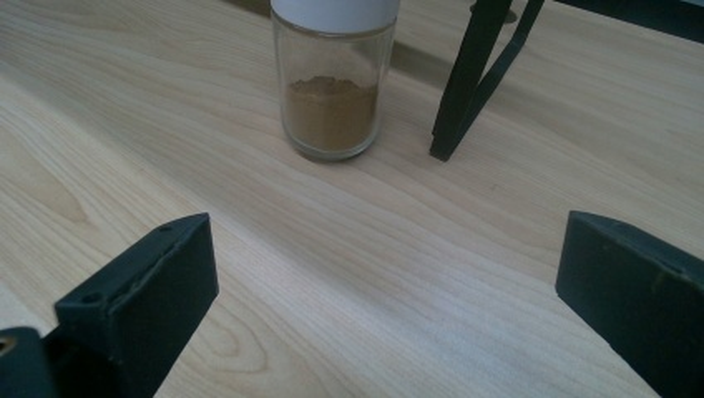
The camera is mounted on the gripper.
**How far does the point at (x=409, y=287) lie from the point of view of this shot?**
About 15.4 centimetres.

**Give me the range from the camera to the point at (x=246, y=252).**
About 15.8 centimetres.

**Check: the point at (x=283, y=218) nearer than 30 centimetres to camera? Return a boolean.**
True

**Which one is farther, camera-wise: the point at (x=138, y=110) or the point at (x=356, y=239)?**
The point at (x=138, y=110).

